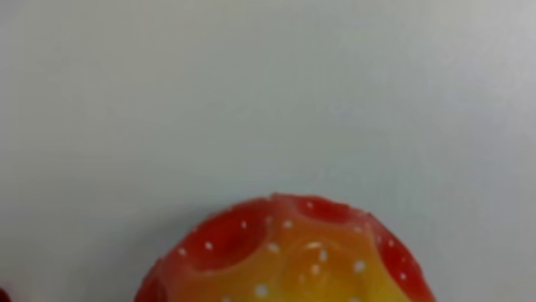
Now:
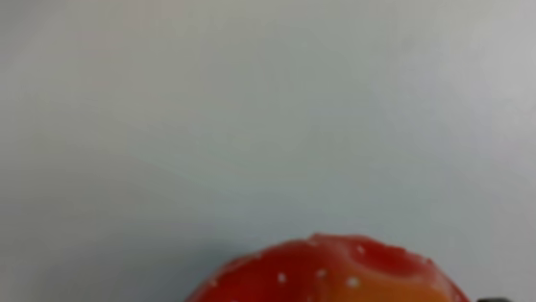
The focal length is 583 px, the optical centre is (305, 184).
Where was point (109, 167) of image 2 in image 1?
[108, 115]
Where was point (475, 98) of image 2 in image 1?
[447, 31]
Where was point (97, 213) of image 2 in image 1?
[100, 158]
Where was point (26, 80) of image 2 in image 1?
[25, 38]
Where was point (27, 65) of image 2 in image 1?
[25, 24]
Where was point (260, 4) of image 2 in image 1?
out of view
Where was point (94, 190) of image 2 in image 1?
[96, 138]
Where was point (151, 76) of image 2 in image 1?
[140, 27]
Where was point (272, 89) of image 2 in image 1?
[254, 34]
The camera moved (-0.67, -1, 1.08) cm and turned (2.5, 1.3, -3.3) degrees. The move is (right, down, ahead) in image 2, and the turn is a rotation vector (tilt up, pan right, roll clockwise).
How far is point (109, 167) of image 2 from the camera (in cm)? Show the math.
In image 1: (108, 115)
Lens distortion: small
With the camera's turn undone = (108, 115) rotated by (-2.5, -1.3, 3.3) degrees = (98, 129)
Disparity in y = 129 - 167 = -38 px
Pixels from centre = 129 - 184 = -55 px
Depth = (focal length · move down - pixels from centre · move ahead) / disparity = (583 · (-1) - (-55) · 1.08) / (-38) = (-583 - (-59.4)) / (-38) = -523.6 / (-38) = 13.8 cm
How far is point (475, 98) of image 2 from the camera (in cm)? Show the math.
In image 1: (447, 31)
Lens distortion: small
With the camera's turn undone = (447, 31) rotated by (-2.5, -1.3, 3.3) degrees = (439, 67)
Disparity in x = 439 - 475 = -36 px
Pixels from centre = 439 - 305 = 134 px
Depth = (focal length · move right - pixels from centre · move ahead) / disparity = (583 · (-0.67) - 134 · 1.08) / (-36) = (-390.61 - 144.72) / (-36) = -535.33 / (-36) = 14.9 cm
